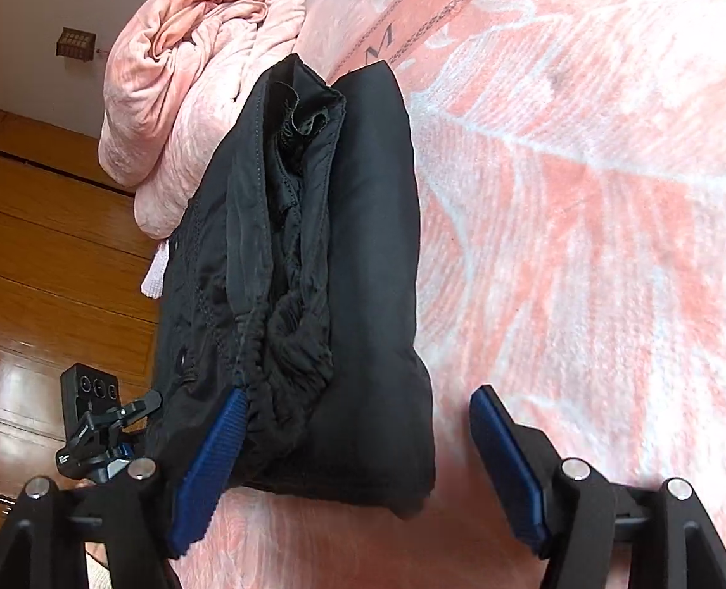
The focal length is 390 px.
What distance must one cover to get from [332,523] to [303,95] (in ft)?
0.659

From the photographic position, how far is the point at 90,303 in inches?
70.76

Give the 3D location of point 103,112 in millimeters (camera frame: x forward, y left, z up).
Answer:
(1897, 1673, 1184)

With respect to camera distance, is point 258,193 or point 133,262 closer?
point 258,193

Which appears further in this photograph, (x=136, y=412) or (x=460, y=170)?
(x=136, y=412)

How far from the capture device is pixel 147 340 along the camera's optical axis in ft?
6.390

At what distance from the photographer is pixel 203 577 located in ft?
1.036

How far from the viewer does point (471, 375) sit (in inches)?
5.08

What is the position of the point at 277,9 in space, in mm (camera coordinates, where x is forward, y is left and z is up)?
(667, 186, 623)

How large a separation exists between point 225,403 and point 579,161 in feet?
0.440

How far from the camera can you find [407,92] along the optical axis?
0.724 ft

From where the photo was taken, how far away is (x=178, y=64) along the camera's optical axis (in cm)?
58.1

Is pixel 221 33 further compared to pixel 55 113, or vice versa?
pixel 55 113

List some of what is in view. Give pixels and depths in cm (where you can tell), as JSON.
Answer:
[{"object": "folded pants", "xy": [320, 292]}, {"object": "rolled pink quilt", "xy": [193, 69], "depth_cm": 59.7}, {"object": "bedspread", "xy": [642, 196], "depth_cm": 8.9}]

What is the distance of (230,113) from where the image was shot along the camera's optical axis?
23.13 inches

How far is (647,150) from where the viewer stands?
8.9 centimetres

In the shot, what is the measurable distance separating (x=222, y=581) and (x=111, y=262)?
2195 millimetres

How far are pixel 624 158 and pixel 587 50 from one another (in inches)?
2.25
